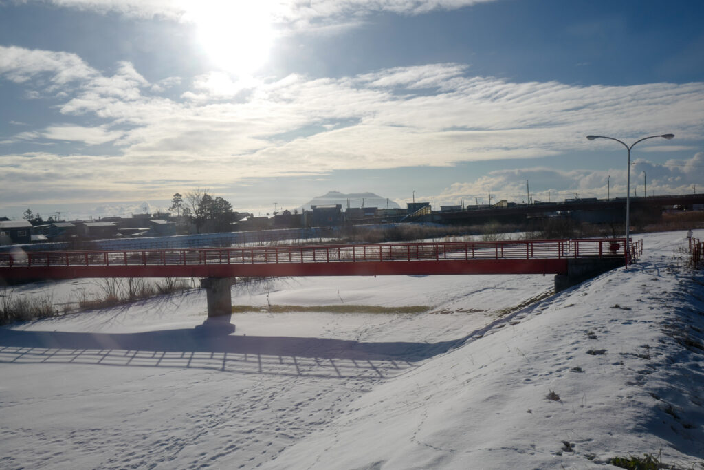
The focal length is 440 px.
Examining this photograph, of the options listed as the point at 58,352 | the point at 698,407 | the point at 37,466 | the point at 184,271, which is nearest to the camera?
the point at 698,407

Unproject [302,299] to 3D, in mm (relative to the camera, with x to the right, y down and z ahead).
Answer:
(-3669, 4757, 32031)

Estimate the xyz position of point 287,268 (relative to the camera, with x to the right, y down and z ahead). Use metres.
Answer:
(-3.84, 2.01, 26.02)

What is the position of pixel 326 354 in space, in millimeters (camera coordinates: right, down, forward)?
(-1070, 5103, 18562)

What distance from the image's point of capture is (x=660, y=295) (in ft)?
53.9

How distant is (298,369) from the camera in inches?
656

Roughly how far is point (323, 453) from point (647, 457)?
19.7ft

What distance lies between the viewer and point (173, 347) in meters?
21.0

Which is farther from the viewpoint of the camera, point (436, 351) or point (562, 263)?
point (562, 263)

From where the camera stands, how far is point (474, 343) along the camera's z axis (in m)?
16.2

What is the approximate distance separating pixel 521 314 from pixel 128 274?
24.1 metres

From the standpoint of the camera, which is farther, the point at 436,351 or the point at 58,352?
the point at 58,352

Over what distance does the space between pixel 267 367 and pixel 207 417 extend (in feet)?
14.8

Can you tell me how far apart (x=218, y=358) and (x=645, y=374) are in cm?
1542

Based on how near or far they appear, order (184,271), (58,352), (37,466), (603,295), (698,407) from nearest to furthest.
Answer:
(698,407)
(37,466)
(603,295)
(58,352)
(184,271)

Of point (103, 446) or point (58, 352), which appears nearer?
point (103, 446)

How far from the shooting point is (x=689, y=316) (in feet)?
45.9

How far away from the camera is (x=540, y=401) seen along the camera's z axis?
8484 mm

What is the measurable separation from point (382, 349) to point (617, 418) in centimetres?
1208

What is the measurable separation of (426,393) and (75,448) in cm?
939

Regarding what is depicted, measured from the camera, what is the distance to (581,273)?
77.1 ft

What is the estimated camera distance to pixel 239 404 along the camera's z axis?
13.6 m

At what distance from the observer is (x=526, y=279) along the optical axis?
35.0m
